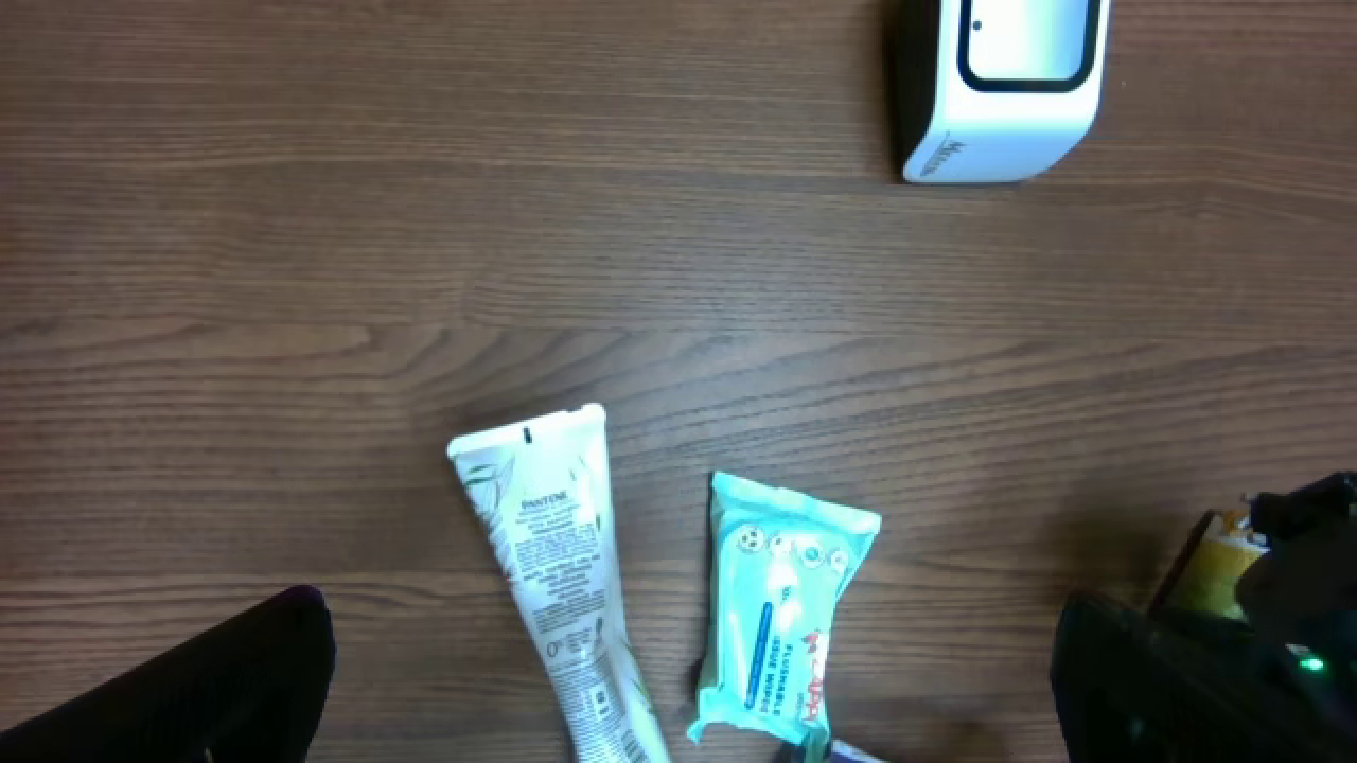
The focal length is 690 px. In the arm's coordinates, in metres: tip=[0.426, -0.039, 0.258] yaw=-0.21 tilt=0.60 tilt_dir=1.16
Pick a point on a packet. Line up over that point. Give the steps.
Packet: pixel (789, 539)
Going straight down, the gripper lands at: (610, 517)
Offset right in the image ~ 0.079 m
Offset up in the image ~ -0.008 m
Image right, in the arm's axes = (cos(yaw), sin(yaw)) = (cos(-0.21), sin(-0.21)) = (0.978, -0.208)
Image up, in the arm's axes = (-sin(yaw), cos(yaw)) = (0.208, 0.978)
Move = offset right * image right + offset up * image up = 0.079 * (0.978, -0.208) + (-0.008) * (0.208, 0.978) = (0.076, -0.024) m
New position = tip + move = (0.426, -0.039) + (0.076, -0.024) = (0.502, -0.063) m
Length of the move = sqrt(0.076**2 + (-0.024)**2) = 0.080 m
Lined up to begin with (within 0.02 m)? 0.080 >= 0.02, so no
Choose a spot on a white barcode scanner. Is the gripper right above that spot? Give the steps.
White barcode scanner: pixel (997, 75)
Going straight down, the gripper lands at: (610, 517)
Offset right in the image ~ 0.182 m
Offset up in the image ~ 0.218 m
Image right, in the arm's axes = (cos(yaw), sin(yaw)) = (cos(-0.21), sin(-0.21)) = (0.978, -0.208)
Image up, in the arm's axes = (-sin(yaw), cos(yaw)) = (0.208, 0.978)
Move = offset right * image right + offset up * image up = 0.182 * (0.978, -0.208) + 0.218 * (0.208, 0.978) = (0.223, 0.175) m
New position = tip + move = (0.426, -0.039) + (0.223, 0.175) = (0.649, 0.136) m
Length of the move = sqrt(0.223**2 + 0.175**2) = 0.283 m
Lined up (within 0.02 m)? 0.283 >= 0.02, so no
